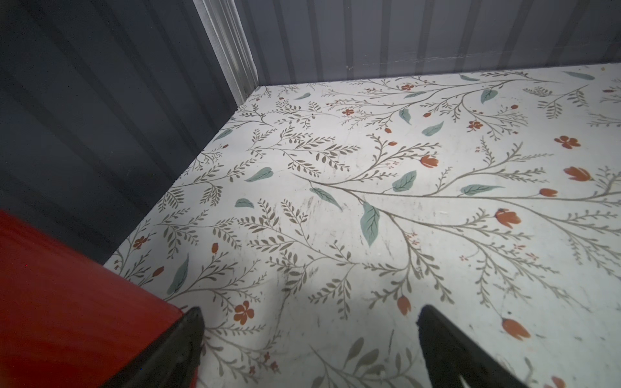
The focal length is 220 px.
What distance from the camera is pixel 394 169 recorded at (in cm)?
21.2

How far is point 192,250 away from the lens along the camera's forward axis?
19.7cm

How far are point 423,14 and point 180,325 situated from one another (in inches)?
16.55

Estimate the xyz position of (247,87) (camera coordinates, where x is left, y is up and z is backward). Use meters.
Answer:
(0.129, 0.204, -0.444)

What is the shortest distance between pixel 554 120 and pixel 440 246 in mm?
188

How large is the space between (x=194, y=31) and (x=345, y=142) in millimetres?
304

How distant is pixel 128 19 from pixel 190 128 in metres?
0.134

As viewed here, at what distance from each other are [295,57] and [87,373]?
0.443 metres

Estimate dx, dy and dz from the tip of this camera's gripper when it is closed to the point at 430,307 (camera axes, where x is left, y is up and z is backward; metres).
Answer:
(-0.050, 0.007, 0.004)

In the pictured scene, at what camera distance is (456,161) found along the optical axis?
0.205 meters

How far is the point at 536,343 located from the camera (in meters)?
0.115

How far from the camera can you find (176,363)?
0.251 feet

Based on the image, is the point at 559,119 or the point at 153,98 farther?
the point at 153,98

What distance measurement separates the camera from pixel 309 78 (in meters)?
0.423

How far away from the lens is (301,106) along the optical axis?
1.073ft

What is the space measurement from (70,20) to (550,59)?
57.6 centimetres

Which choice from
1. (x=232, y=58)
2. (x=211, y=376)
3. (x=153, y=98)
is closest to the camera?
(x=211, y=376)

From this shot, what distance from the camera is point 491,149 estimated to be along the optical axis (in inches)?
8.08

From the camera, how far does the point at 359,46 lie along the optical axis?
0.360m

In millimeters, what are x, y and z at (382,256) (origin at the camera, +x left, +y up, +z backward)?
(-53, -43, -161)

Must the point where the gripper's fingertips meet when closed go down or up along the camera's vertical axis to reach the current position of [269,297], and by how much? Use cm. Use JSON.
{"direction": "down", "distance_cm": 1.9}

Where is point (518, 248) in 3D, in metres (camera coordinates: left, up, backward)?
(-0.140, -0.034, -0.147)

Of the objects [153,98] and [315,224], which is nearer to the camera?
[315,224]

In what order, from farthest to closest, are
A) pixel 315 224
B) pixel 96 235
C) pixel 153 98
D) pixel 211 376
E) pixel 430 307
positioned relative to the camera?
pixel 153 98
pixel 96 235
pixel 315 224
pixel 211 376
pixel 430 307

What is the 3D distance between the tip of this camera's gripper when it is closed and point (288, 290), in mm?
67

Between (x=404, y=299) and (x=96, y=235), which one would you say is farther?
(x=96, y=235)

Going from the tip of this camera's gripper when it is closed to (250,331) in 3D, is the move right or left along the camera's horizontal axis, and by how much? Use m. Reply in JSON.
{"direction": "left", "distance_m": 0.039}
